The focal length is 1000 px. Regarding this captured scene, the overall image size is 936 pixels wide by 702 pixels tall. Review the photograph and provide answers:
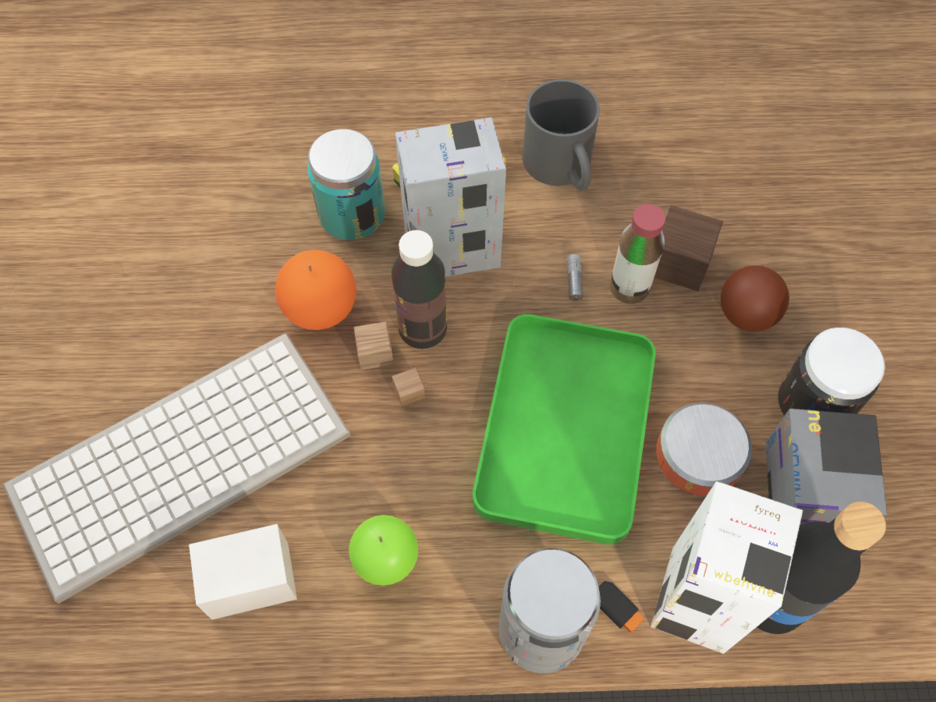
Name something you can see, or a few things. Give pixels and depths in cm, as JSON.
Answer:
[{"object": "mug", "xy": [561, 117], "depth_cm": 111.8}, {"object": "bottle", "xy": [638, 255], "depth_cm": 96.0}]

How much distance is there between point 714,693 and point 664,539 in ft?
2.50

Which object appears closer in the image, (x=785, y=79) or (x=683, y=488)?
(x=683, y=488)

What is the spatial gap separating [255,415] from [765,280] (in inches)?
20.24

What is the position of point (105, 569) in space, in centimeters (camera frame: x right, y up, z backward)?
(-32.6, -19.7, -89.6)

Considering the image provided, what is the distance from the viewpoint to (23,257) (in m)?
1.06

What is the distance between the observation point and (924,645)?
2.886ft

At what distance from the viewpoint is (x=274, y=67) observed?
3.896 feet

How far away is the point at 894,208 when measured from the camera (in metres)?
1.09

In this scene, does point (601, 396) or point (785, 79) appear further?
point (785, 79)

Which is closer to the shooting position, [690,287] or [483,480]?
[483,480]

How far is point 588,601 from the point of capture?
0.76 m

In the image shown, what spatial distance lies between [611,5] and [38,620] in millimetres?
939

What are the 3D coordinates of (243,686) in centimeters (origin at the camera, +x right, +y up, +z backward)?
(-19.5, -29.1, -86.3)

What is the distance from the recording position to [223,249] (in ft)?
3.51

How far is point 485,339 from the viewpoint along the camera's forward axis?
1019mm

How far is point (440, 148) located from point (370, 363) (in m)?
0.22

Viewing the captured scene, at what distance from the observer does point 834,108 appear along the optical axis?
3.805 feet
